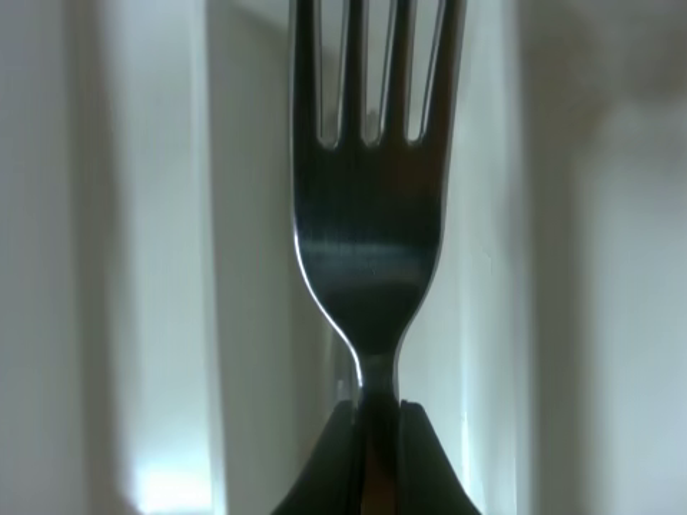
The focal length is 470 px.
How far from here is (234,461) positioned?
0.217m

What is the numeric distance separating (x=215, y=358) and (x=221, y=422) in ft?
0.098

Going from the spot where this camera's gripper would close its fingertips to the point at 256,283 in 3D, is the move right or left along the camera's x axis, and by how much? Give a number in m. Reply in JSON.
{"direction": "left", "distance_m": 0.044}

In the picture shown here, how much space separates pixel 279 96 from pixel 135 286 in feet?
0.368

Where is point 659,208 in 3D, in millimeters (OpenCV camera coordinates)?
(132, -21, 184)

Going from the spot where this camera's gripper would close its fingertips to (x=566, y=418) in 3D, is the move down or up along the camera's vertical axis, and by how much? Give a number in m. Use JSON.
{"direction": "down", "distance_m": 0.033}

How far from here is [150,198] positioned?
0.740 ft

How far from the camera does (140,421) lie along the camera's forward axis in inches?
8.87

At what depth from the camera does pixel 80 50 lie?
23.0 cm

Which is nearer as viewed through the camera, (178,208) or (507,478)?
(507,478)

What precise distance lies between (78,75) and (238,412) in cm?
17.8

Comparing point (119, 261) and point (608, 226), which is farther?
point (119, 261)

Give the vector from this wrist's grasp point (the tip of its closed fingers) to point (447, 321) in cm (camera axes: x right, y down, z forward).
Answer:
(3.9, -0.7, 10.5)

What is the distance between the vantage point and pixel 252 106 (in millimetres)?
192

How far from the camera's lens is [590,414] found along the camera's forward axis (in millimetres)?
187

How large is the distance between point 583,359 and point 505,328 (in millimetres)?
34

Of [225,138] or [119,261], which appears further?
[119,261]

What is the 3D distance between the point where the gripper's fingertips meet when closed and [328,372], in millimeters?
116

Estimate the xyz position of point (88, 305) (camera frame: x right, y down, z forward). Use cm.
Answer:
(-12.2, 2.3, 23.0)

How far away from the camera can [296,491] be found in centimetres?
6.1

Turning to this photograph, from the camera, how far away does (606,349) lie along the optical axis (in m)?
0.186

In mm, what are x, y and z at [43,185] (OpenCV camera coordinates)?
(-135, -33, 217)

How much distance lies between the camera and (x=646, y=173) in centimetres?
18.4

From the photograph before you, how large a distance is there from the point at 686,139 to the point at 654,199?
0.087ft

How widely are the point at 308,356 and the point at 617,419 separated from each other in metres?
0.134
